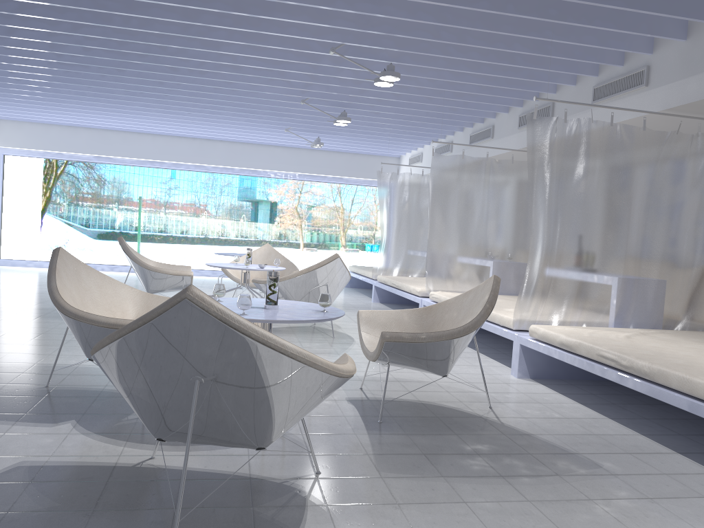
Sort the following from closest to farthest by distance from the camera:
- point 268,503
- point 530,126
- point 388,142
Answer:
point 268,503, point 530,126, point 388,142

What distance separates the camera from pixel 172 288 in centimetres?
600

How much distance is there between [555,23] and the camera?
14.6 feet

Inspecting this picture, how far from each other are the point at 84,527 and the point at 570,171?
3749 mm

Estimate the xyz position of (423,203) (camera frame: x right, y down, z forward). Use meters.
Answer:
(1.02, -0.87, 8.74)

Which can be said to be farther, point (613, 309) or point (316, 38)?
point (316, 38)

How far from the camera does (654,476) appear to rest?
2.57m

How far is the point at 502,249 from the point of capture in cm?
664

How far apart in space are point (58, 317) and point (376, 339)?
3441 millimetres

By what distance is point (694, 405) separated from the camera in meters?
2.68

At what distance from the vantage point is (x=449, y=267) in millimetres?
6541

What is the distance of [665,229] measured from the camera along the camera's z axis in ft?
14.8

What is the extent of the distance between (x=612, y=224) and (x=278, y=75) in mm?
3539

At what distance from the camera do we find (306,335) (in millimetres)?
5502

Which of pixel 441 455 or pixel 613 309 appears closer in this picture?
pixel 441 455

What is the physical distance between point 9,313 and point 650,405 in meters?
5.33

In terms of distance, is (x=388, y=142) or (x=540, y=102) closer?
(x=540, y=102)

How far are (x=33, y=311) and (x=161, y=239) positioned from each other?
6.81 meters

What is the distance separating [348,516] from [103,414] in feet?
4.81

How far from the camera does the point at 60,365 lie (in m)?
3.77

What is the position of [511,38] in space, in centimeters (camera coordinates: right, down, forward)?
(125, -177, 477)

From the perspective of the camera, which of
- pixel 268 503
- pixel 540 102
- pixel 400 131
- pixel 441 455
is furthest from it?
pixel 400 131

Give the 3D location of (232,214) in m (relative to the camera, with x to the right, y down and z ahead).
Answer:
(-2.49, -1.04, 12.71)
